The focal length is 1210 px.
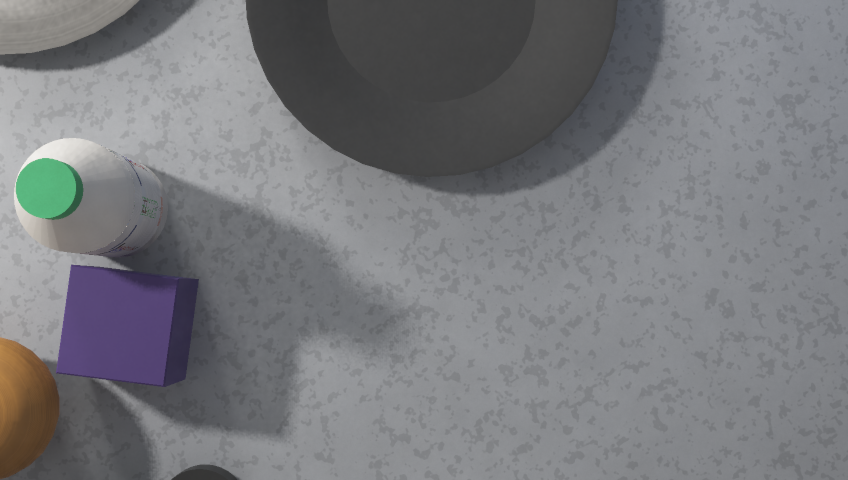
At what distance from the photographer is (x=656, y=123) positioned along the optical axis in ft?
2.440

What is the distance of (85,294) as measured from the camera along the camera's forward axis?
0.677 meters

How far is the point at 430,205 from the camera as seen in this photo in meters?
0.741

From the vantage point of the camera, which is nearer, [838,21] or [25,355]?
[25,355]

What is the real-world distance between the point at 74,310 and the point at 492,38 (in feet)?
0.971

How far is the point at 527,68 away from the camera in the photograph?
737 millimetres

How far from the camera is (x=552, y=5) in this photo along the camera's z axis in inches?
29.08

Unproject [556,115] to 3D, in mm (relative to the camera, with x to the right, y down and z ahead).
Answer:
(79, -74, 721)

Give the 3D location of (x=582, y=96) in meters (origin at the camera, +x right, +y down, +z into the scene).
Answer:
(0.095, -0.086, 0.720)

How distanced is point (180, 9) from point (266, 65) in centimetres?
7.3

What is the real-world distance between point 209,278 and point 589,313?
234 millimetres

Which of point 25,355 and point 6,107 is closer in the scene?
point 25,355

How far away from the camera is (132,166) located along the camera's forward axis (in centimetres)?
67.6

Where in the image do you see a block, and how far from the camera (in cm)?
[127,326], 67.6 cm

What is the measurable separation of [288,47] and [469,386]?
0.766 feet

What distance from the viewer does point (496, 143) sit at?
0.723 metres

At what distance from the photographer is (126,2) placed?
0.724 m
